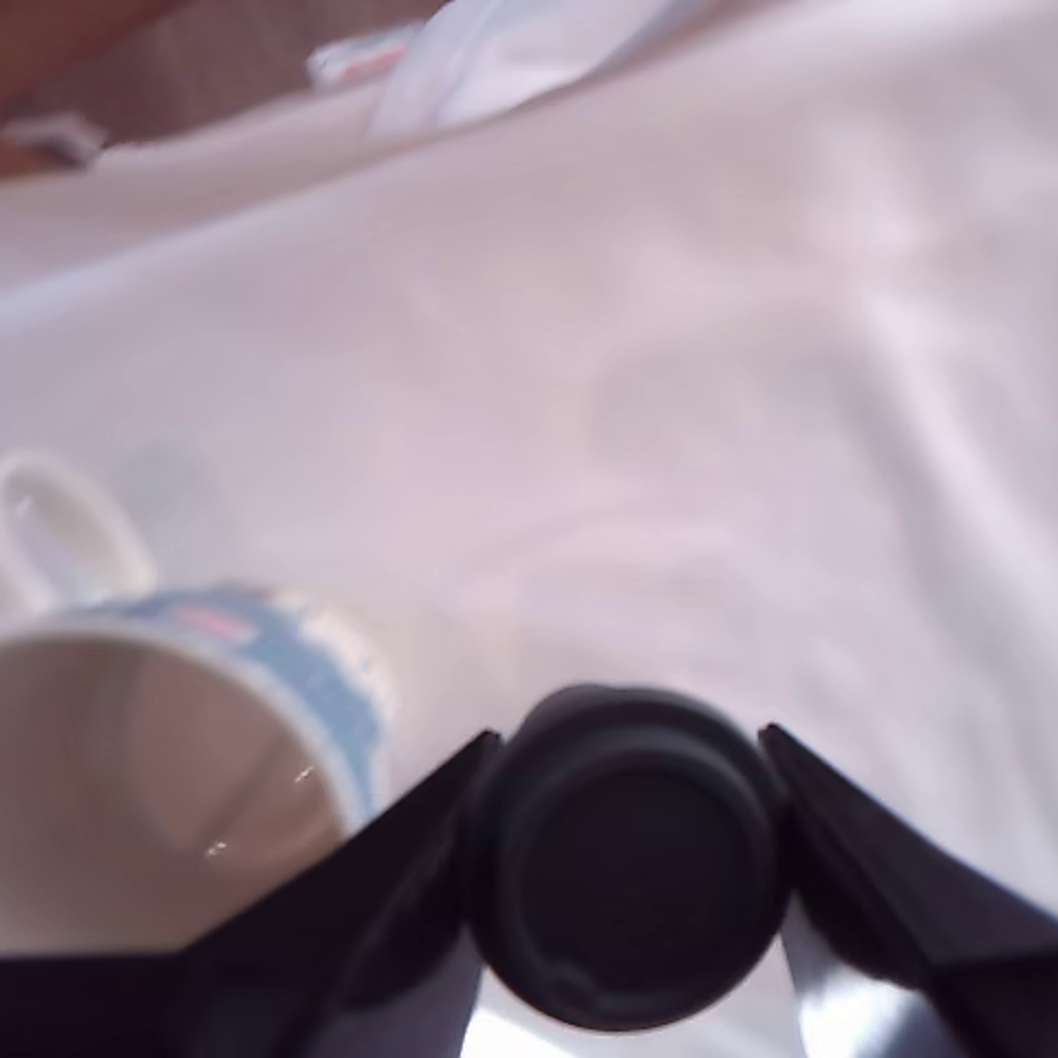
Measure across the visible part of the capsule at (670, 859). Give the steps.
True size ≈ 3.2 cm
Edges: (466, 859), (785, 859)
Apparent size = 785 − 466 = 319 px
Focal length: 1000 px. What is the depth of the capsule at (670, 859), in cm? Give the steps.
Distance from the camera = focal length × true size ÷ apparent size = 1000 × 3.2 ÷ 319 = 10.0 cm
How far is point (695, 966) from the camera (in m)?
0.099
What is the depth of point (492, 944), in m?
0.099
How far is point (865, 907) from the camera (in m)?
0.087
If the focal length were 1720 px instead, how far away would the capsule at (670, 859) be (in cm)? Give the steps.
Distance from the camera = focal length × true size ÷ apparent size = 1720 × 3.2 ÷ 319 = 17.3 cm
